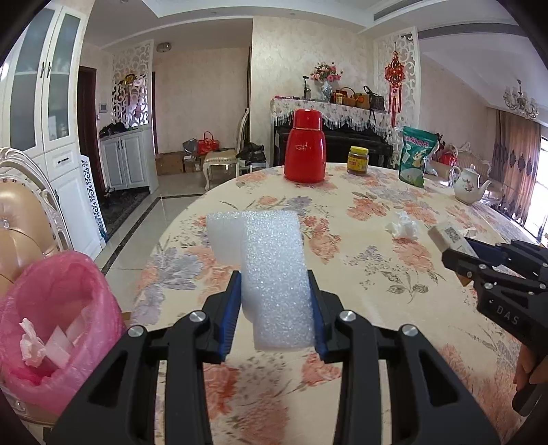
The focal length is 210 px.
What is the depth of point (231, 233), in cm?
13.3
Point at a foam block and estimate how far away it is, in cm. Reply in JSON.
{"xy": [276, 302], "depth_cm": 10.5}
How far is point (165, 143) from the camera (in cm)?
354.1
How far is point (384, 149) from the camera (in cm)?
236.2
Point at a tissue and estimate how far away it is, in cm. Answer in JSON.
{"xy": [404, 227], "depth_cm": 36.2}
